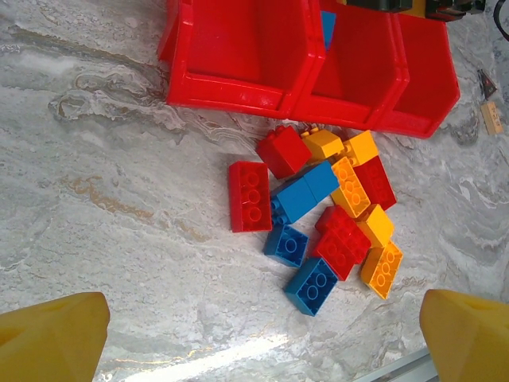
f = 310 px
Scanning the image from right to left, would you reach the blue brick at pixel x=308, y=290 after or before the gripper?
Before
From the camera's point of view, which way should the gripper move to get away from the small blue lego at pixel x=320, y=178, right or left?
Left
